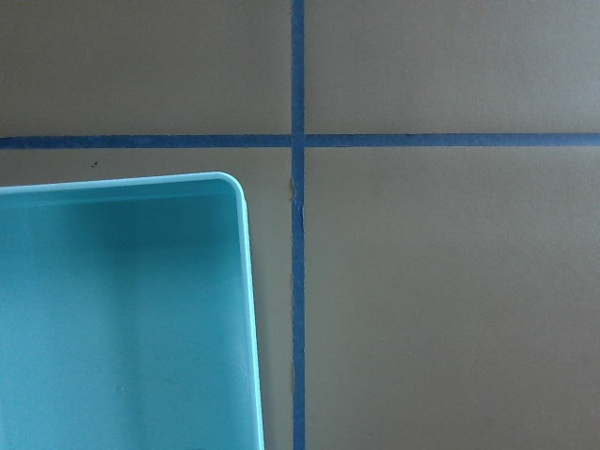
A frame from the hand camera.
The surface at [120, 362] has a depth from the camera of 35 cm.
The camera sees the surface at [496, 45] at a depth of 35 cm.
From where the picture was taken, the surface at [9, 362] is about 35 cm away.
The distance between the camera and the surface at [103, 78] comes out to 34 cm.
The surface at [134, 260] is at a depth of 35 cm.
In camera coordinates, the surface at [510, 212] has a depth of 36 cm.
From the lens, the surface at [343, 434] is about 36 cm away.
